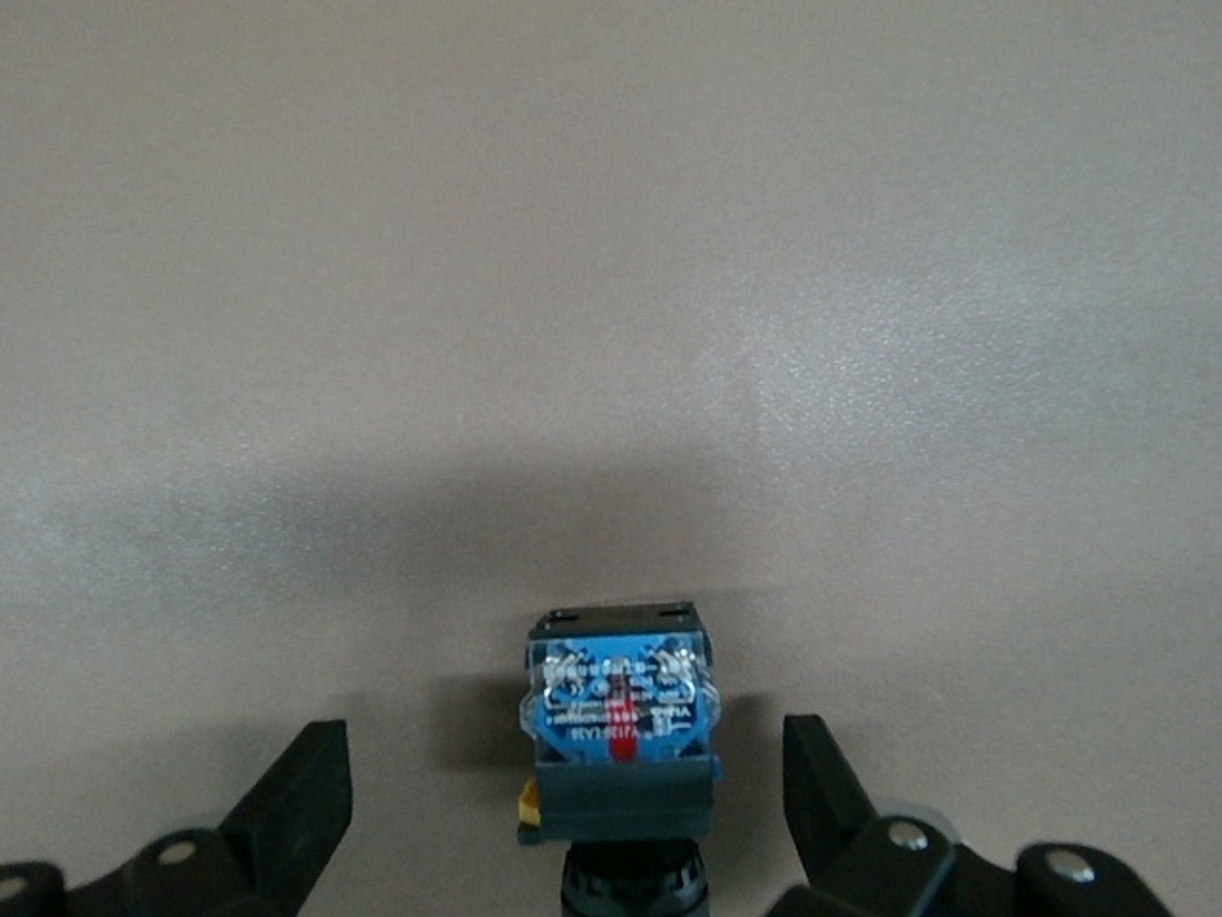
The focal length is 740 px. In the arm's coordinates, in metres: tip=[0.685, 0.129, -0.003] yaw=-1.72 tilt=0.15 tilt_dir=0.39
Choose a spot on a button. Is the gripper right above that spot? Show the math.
Button: at (621, 738)
Spot straight below the gripper: (566, 730)
Gap right in the picture ≈ 0.014 m
Gap up in the picture ≈ 0.009 m
Picture right, in the arm's axes = (cos(yaw), sin(yaw)) = (cos(-1.72), sin(-1.72)) = (-0.149, -0.989)
Picture up, in the arm's axes = (-sin(yaw), cos(yaw)) = (0.989, -0.149)
Move = gap right × picture right + gap up × picture up = 0.014 × (-0.149, -0.989) + 0.009 × (0.989, -0.149) = (0.007, -0.015) m
Goal = tip + move = (0.685, 0.129) + (0.007, -0.015) = (0.692, 0.114) m
Distance to move = √(0.007² + (-0.015)²) = 0.017 m
Lined up (within 0.02 m)? 0.017 < 0.02, so yes
